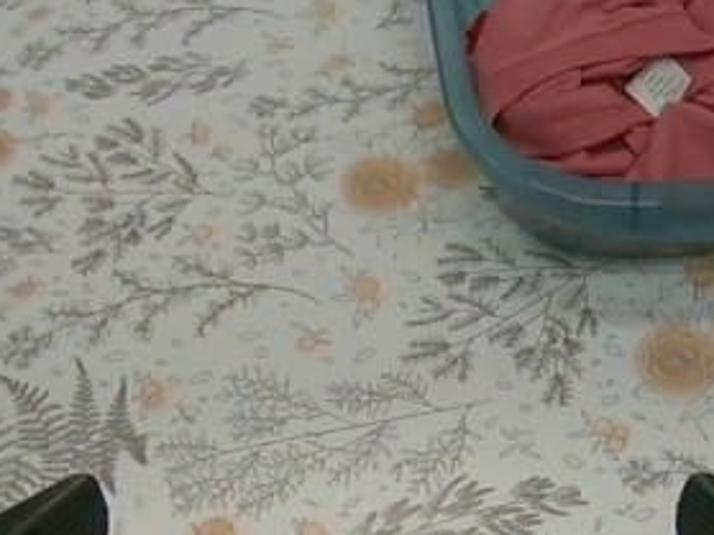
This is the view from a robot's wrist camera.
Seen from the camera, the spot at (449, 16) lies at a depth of 49.8 cm.
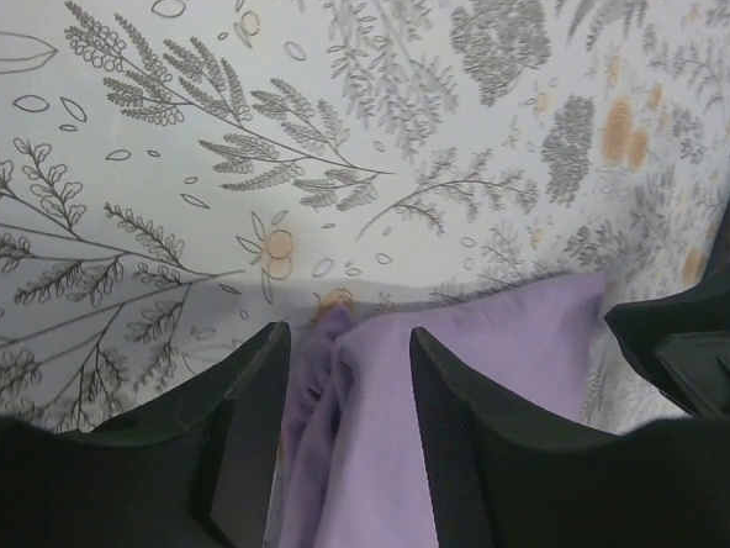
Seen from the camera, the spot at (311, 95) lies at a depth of 15.7 cm.
